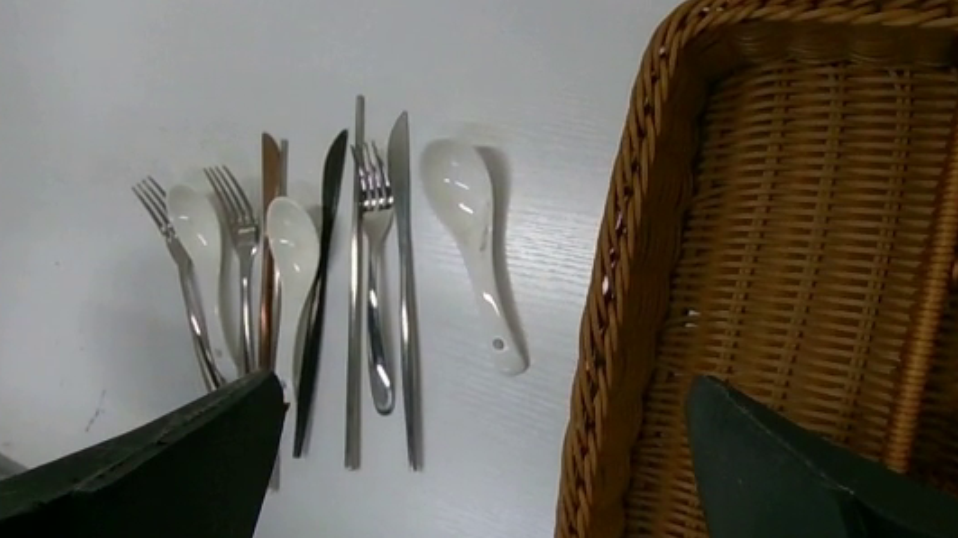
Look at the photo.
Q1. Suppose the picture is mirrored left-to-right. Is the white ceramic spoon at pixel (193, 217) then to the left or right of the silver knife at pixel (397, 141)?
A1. right

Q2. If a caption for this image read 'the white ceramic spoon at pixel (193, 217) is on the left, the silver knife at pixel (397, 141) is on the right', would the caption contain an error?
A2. no

